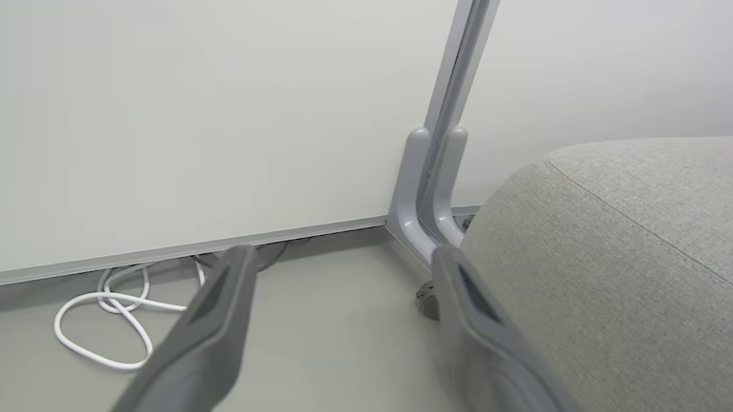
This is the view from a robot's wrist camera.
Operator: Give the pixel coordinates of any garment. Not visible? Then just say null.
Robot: null
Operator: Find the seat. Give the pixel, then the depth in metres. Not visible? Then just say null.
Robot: <703, 318>, 0.316 meters
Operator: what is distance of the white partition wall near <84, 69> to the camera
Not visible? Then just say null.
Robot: 0.475 meters.
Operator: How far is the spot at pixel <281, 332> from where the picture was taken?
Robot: 0.645 meters.
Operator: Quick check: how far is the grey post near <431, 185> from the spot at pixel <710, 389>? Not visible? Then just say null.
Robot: 0.539 meters.
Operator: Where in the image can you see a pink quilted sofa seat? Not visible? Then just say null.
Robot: null
